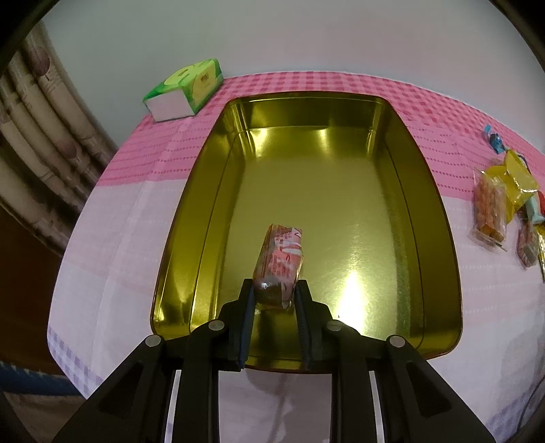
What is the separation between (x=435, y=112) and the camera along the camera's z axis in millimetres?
228

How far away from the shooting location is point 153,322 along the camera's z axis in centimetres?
9.7

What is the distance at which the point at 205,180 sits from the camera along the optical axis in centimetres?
16.2

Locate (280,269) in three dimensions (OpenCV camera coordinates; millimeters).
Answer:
(4, 22, 114)

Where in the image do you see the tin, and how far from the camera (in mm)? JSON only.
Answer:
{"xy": [190, 217], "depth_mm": 143}

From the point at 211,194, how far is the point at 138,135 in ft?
0.904

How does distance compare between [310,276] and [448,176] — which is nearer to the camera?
[310,276]

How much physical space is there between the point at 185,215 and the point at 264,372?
4.80 inches

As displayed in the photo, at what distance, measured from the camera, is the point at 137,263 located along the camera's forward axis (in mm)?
174

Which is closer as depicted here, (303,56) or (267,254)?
(267,254)

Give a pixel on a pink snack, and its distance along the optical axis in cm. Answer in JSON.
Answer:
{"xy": [281, 259], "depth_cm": 11.8}

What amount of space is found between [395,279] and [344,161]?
0.402 ft

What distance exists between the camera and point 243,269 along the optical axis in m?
0.156

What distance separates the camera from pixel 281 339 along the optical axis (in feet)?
0.422

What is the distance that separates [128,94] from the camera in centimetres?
38.8

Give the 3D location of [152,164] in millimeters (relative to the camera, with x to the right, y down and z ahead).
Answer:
(-164, -89, 243)

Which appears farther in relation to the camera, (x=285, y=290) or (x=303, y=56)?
(x=303, y=56)

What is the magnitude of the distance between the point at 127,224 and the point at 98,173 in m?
0.616

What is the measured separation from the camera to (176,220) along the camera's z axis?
128mm
